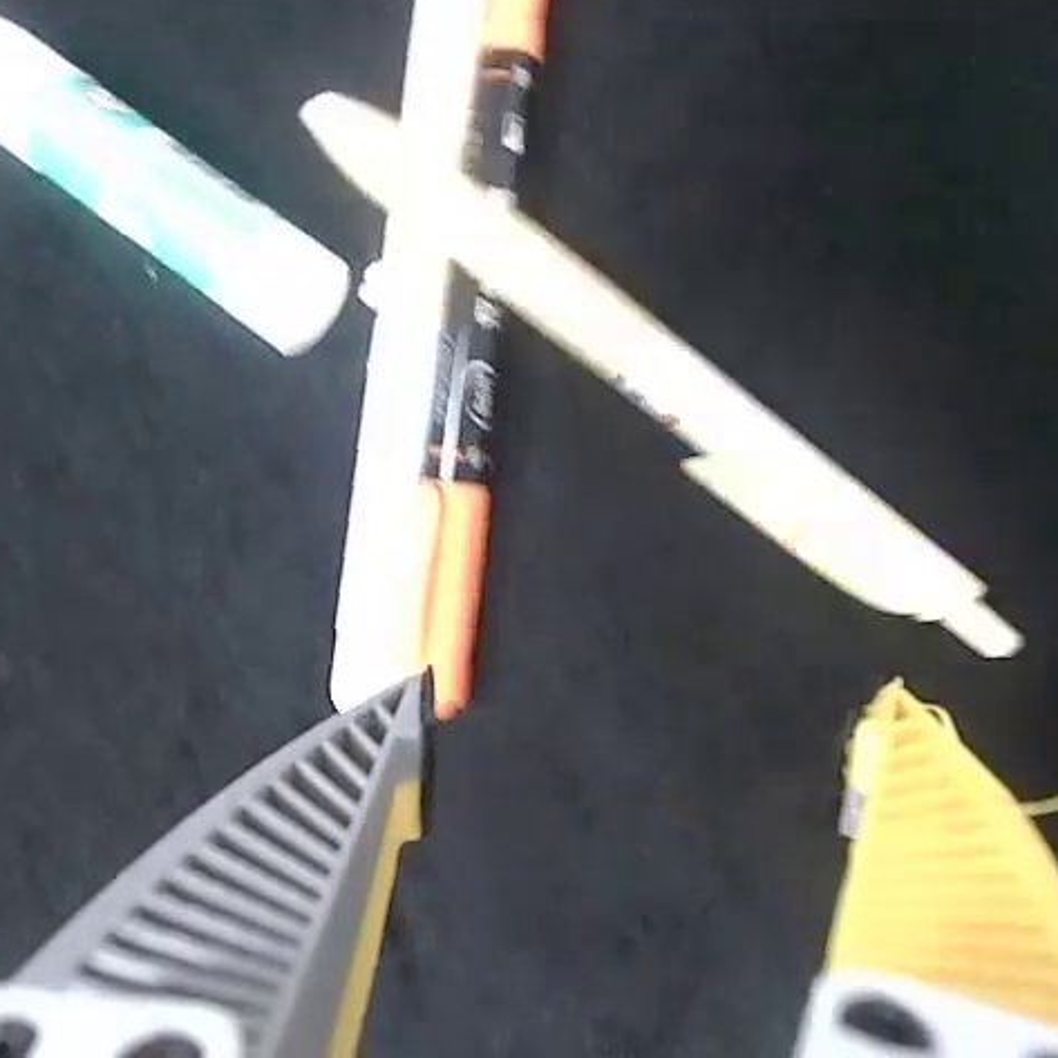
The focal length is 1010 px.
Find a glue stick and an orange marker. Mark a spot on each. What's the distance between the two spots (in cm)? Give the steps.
Glue stick: at (133, 184), depth ≈ 18.9 cm
Orange marker: at (446, 363), depth ≈ 18.8 cm
Offset in the image plane ≈ 6.7 cm
Depth offset = 18.9 − 18.8 = 0.1 cm
Total distance = √(offset in the image plane² + depth offset²) = √(6.7² + 0.1²) = 6.7 cm
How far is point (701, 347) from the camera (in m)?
0.184
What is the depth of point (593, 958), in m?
0.189
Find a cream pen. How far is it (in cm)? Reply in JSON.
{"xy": [690, 408], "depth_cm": 18.5}
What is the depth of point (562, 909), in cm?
19.0
